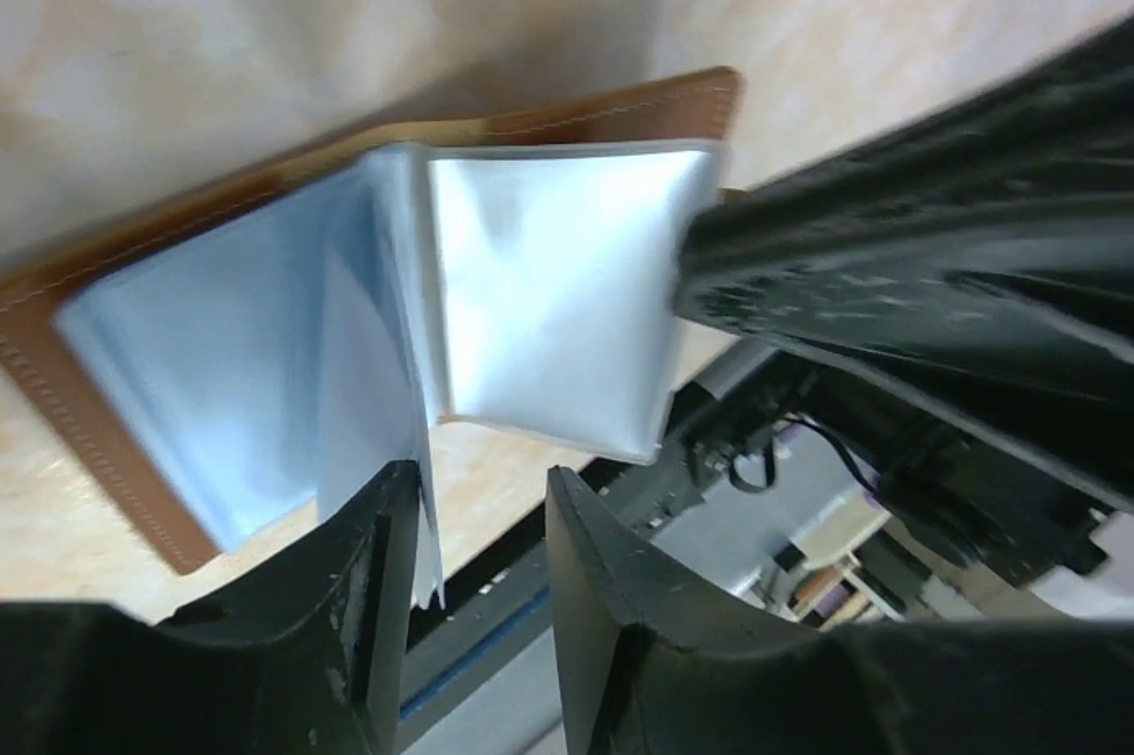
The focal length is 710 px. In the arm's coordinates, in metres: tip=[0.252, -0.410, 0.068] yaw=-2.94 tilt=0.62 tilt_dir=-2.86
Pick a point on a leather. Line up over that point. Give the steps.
Leather: pixel (680, 107)
Where the gripper would land: (355, 345)
Error right in the picture ≈ 0.095 m
Error up in the picture ≈ 0.040 m
Picture right, in the arm's axes = (cos(yaw), sin(yaw)) = (cos(-2.94), sin(-2.94)) = (-0.980, -0.200)
Picture up, in the arm's axes = (-sin(yaw), cos(yaw)) = (0.200, -0.980)
Move = error right × picture right + error up × picture up = 0.095 × (-0.980, -0.200) + 0.040 × (0.200, -0.980) = (-0.085, -0.058) m
Target = tip + move = (0.252, -0.410) + (-0.085, -0.058) = (0.167, -0.468) m
Distance to move = √((-0.085)² + (-0.058)²) = 0.103 m
Lined up before moving (within 0.02 m)? 0.103 ≥ 0.02, so no
